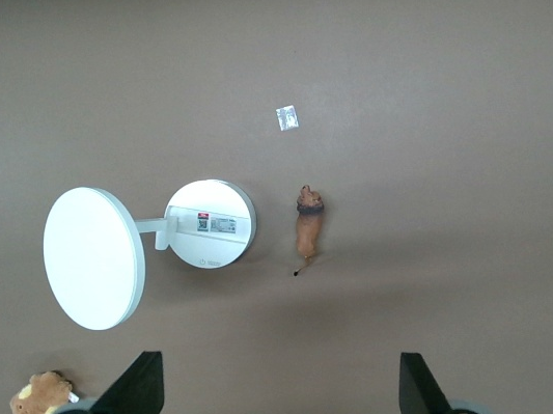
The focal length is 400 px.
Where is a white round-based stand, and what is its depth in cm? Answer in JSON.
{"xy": [93, 249], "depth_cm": 32.5}
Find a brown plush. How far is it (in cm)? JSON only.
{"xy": [48, 391], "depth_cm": 58.3}
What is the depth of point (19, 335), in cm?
60.4
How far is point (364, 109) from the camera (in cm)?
53.6
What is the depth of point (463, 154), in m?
0.534
